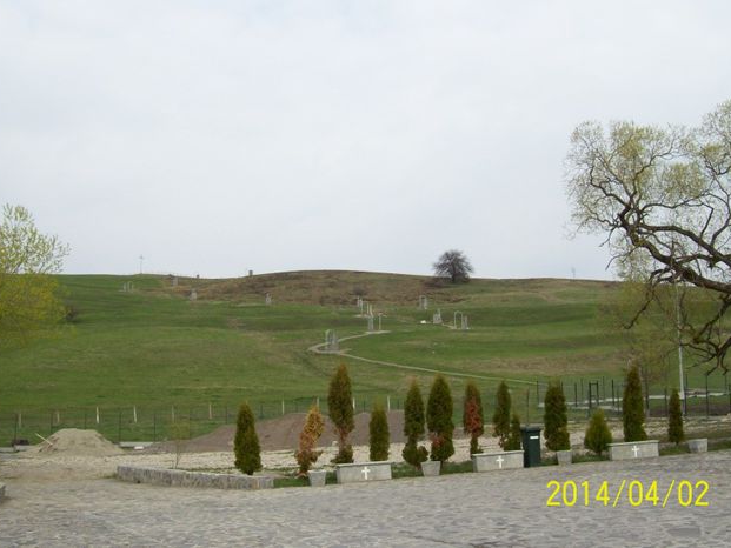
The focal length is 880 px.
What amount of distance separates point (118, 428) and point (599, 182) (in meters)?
33.3

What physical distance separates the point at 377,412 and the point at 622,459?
7760mm

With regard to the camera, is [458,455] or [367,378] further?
[367,378]

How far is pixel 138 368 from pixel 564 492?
208 ft

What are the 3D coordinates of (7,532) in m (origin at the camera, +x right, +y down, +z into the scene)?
(-6.55, 4.73, 16.14)

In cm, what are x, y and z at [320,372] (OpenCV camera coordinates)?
(-399, 877, 7890)

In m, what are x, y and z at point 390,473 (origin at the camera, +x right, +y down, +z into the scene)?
(0.70, 5.67, 25.15)

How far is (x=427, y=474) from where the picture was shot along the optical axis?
83.9ft

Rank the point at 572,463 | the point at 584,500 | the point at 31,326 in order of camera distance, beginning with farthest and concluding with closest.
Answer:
the point at 31,326
the point at 572,463
the point at 584,500

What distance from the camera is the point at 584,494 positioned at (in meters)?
18.7

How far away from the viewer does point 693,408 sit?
53199mm

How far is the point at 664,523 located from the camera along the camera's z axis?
14.0m

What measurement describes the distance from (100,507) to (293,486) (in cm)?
577

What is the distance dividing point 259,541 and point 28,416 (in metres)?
47.9

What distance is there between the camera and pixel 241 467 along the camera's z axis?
2579cm

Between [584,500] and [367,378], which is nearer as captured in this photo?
[584,500]

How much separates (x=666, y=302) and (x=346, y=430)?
25703 mm

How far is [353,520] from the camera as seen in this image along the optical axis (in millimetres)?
16202

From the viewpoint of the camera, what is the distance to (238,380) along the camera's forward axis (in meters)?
73.6

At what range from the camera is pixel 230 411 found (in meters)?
59.8

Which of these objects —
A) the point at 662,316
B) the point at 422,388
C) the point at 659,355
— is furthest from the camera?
the point at 422,388

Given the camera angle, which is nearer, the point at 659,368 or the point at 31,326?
the point at 31,326

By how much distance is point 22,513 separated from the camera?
19.4m
